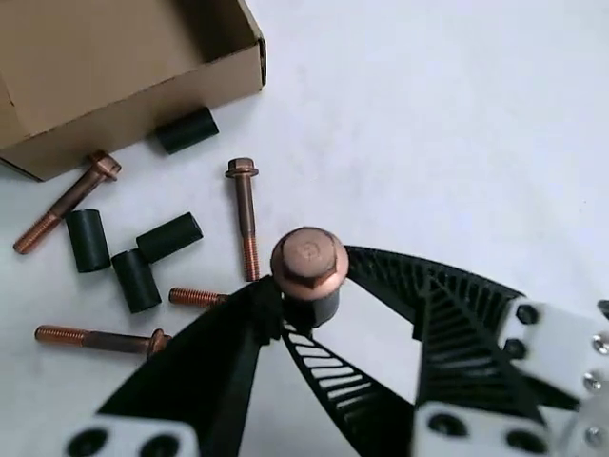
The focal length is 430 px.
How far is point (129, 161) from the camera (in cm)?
26.8
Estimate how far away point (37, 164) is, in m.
0.238
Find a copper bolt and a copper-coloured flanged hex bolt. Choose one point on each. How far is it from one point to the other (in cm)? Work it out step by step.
Copper bolt: pixel (48, 333), depth ≈ 23.8 cm
Copper-coloured flanged hex bolt: pixel (105, 168), depth ≈ 24.9 cm
Difference across the image ≈ 9.6 cm
Depth difference = 24.9 − 23.8 = 1.1 cm
Total distance = √(difference across the image² + depth difference²) = √(9.6² + 1.1²) = 9.7 cm
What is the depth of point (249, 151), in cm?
27.6
